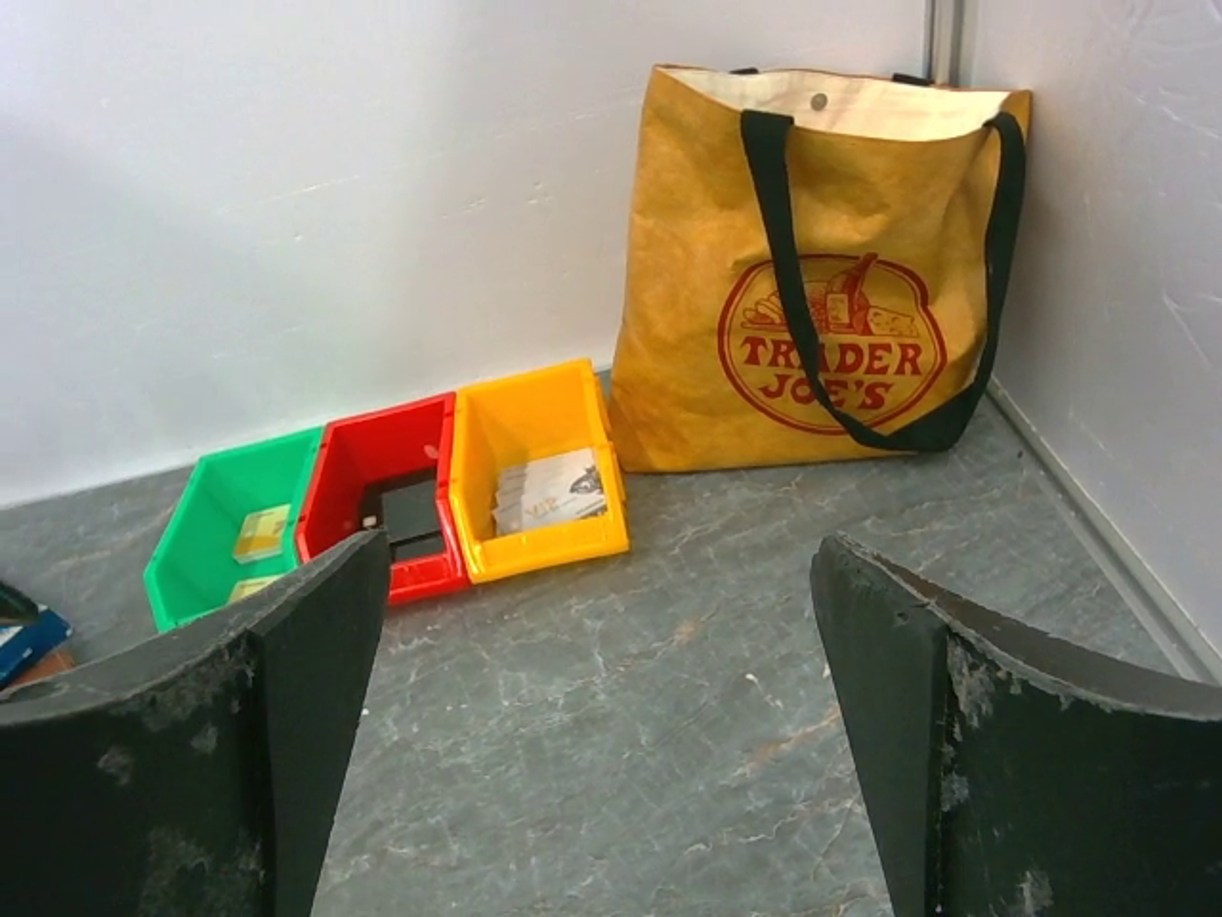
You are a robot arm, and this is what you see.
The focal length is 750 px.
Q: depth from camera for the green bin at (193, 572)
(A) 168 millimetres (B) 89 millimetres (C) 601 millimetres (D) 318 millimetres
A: C
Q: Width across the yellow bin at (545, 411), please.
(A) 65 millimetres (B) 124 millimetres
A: B
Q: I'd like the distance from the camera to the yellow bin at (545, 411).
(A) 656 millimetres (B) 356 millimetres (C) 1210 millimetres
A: A
